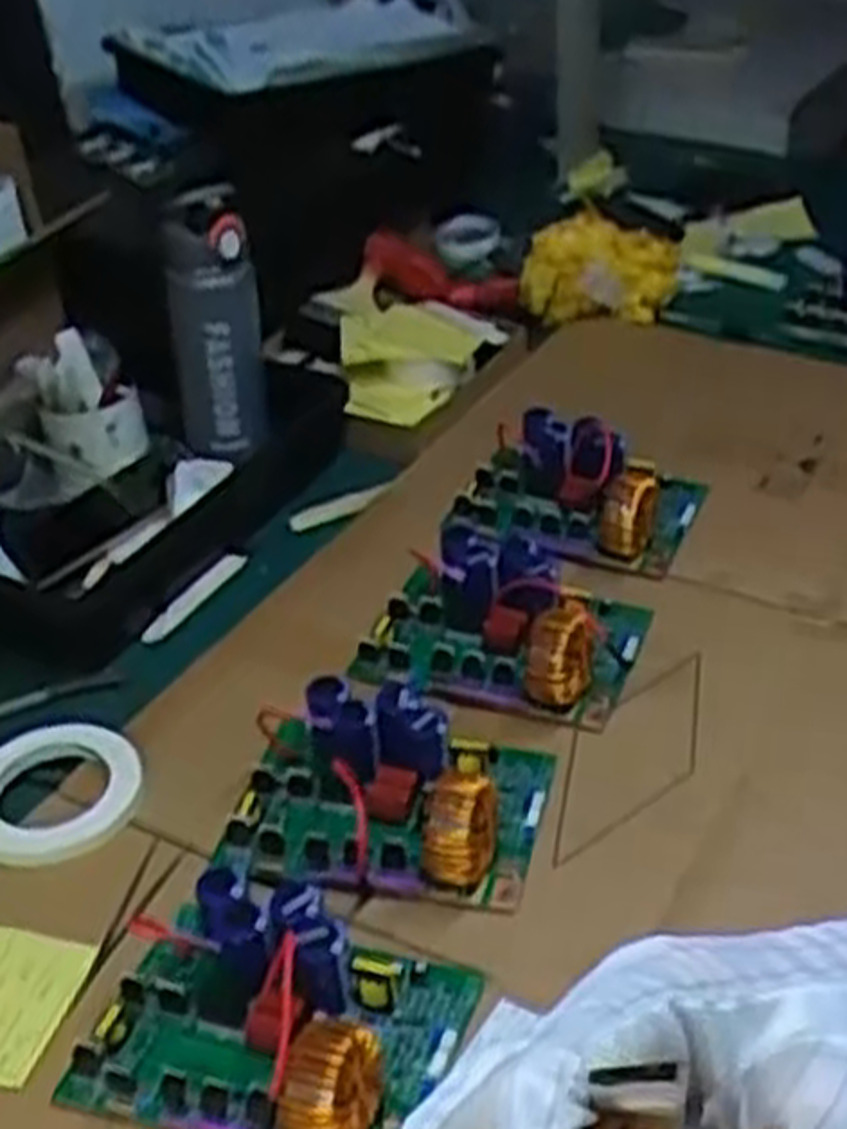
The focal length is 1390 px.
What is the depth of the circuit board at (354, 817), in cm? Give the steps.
Opposite edges: (242, 792), (537, 839)
Real size ≈ 18.8 cm
Apparent size = √((537 - 242)² + (839 - 792)²) = 299 px
Depth = focal length · real size / apparent size = 1390 · 18.8 / 299 = 87.4 cm
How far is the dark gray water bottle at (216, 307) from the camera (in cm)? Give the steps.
Opposite edges: (202, 186), (233, 462)
Real size ≈ 23.3 cm
Apparent size = √((233 - 202)² + (462 - 186)²) = 278 px
Depth = focal length · real size / apparent size = 1390 · 23.3 / 278 = 116.5 cm
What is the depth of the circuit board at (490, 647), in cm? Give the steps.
Opposite edges: (385, 609), (634, 668)
Real size ≈ 18.7 cm
Apparent size = √((634 - 385)² + (668 - 609)²) = 256 px
Depth = focal length · real size / apparent size = 1390 · 18.7 / 256 = 101.5 cm
